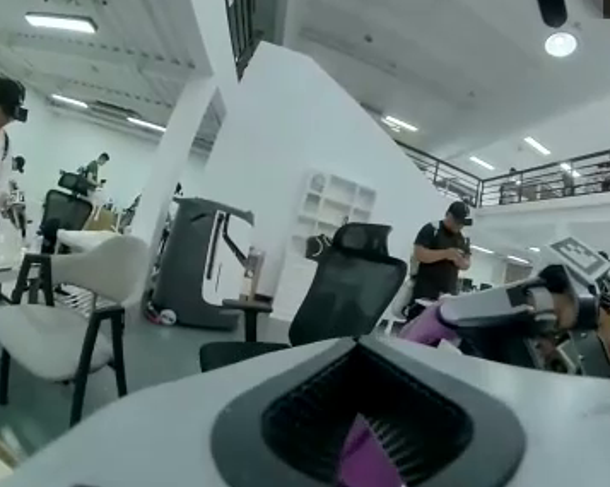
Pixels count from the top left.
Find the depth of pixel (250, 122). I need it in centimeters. 327.5 centimeters.
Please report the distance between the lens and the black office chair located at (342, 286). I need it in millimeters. 1205 millimeters.
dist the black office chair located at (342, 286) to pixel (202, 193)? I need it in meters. 2.657 meters.
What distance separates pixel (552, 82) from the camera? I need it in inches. 114.8 inches.
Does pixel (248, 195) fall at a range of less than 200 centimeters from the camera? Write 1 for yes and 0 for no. 0
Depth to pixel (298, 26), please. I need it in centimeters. 445.0 centimeters.
